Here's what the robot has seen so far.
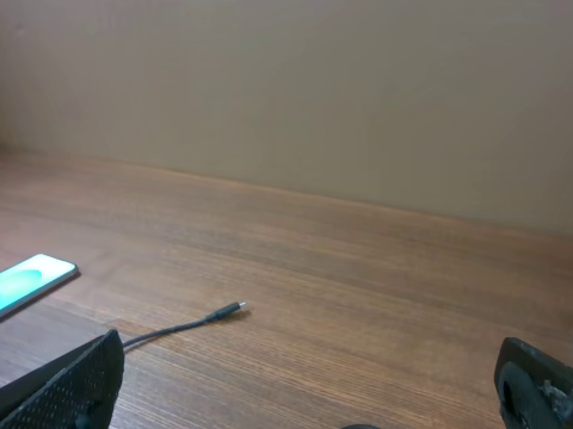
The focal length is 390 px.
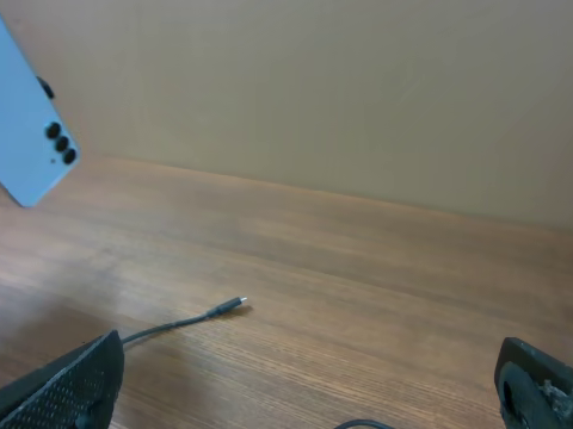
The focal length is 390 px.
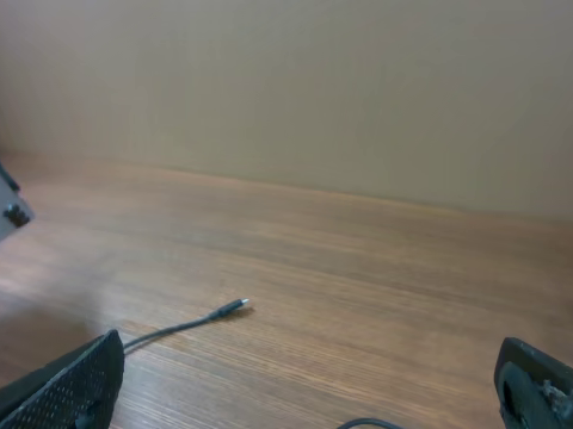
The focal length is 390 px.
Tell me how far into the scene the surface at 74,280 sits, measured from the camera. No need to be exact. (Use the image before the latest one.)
43 cm
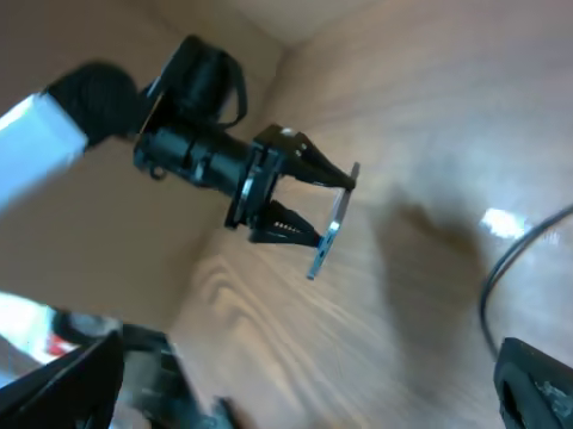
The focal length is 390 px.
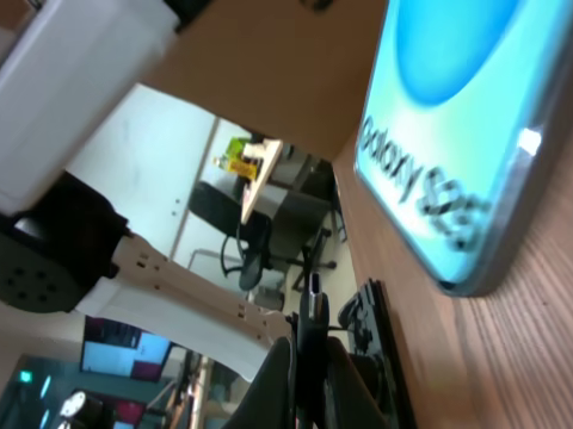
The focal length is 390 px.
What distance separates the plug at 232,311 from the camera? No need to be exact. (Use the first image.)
38 cm
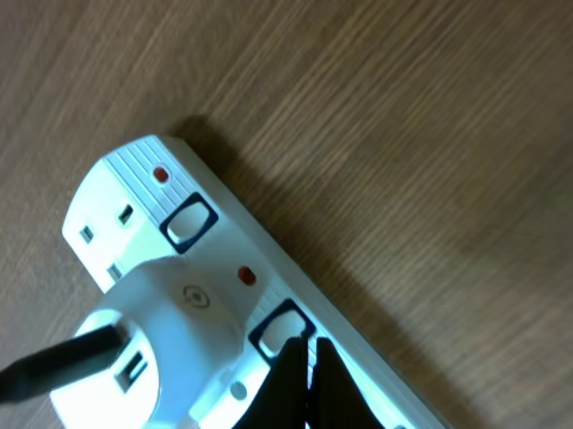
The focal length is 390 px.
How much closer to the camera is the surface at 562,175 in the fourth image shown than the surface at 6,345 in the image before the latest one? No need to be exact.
261 cm
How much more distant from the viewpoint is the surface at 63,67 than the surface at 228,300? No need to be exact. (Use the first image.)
37 cm
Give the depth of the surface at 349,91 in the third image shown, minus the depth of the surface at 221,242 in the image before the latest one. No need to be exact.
-230 cm
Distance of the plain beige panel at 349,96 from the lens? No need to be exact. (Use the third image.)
57 cm
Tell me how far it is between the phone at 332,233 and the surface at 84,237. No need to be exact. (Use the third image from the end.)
70 cm
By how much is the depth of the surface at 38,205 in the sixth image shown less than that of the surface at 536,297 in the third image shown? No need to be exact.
16 cm
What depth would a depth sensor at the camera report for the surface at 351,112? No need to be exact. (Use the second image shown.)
58 cm
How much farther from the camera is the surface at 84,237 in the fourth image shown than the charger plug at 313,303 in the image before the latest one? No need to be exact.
76 cm
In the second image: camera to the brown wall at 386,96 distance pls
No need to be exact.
55 cm
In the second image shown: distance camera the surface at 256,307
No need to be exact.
39 cm
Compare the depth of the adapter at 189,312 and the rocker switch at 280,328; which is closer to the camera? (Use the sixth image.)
The adapter
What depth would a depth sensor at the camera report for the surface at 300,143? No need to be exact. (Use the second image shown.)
64 cm
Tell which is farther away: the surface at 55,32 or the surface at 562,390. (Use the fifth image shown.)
The surface at 562,390
